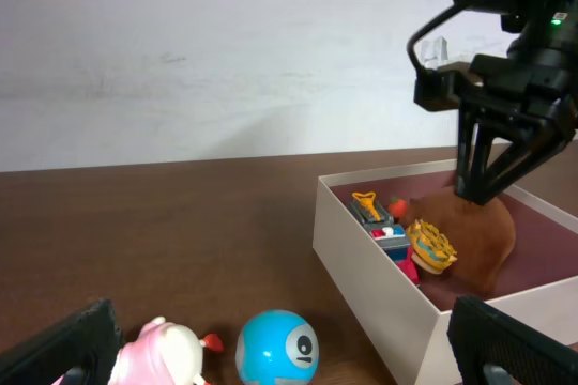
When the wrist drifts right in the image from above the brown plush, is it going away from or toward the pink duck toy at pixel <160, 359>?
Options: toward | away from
away from
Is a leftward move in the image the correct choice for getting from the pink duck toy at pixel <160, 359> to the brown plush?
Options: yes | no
no
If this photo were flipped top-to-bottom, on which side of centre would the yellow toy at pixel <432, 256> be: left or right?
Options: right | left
right
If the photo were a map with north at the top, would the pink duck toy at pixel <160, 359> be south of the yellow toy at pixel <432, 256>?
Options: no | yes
yes
